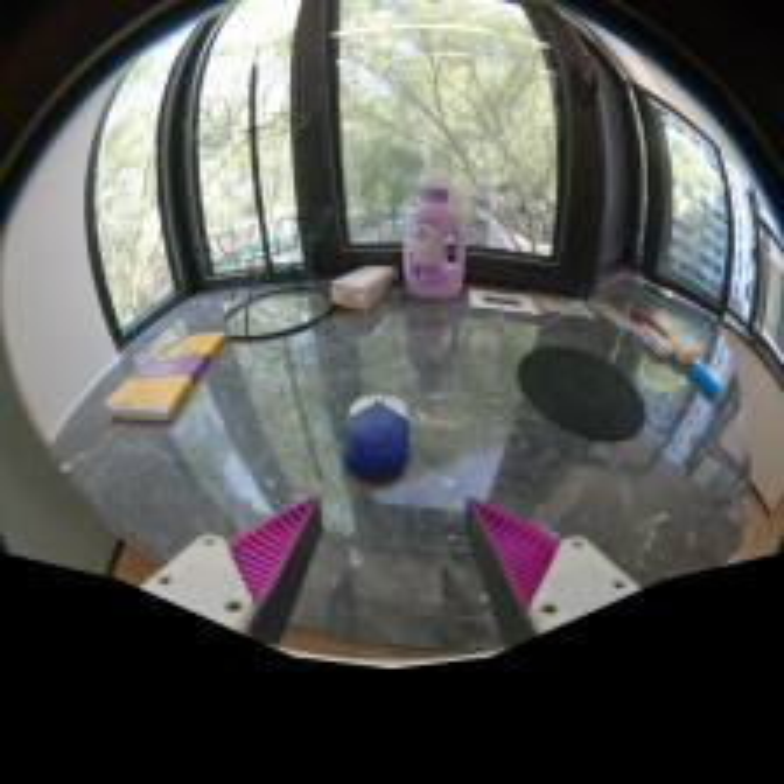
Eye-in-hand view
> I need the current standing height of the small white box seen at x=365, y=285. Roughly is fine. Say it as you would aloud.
Two inches.
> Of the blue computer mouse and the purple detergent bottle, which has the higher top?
The purple detergent bottle.
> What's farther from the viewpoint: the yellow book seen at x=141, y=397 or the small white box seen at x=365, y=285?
The small white box.
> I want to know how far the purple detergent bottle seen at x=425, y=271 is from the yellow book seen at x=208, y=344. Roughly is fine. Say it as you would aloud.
Eighteen inches.
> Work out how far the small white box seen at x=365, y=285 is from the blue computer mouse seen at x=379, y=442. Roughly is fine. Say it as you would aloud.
Fifteen inches.
